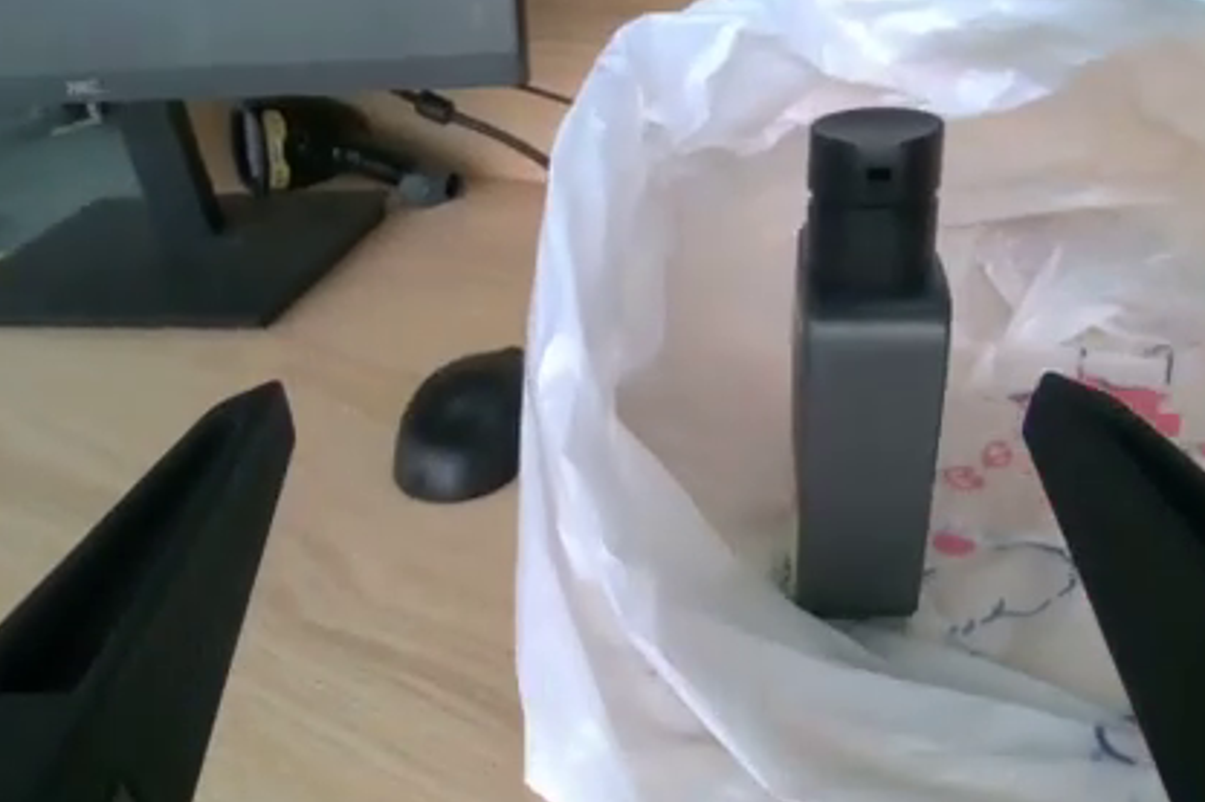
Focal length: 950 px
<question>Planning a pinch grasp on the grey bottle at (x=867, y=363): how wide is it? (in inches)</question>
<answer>~1.5 in</answer>
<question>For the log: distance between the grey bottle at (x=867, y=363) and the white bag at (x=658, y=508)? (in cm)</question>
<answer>~6.4 cm</answer>
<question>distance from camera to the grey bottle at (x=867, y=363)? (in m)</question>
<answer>~0.236 m</answer>
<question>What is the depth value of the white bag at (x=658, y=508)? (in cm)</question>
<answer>~24.6 cm</answer>
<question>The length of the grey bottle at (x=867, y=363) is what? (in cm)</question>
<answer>~14.1 cm</answer>
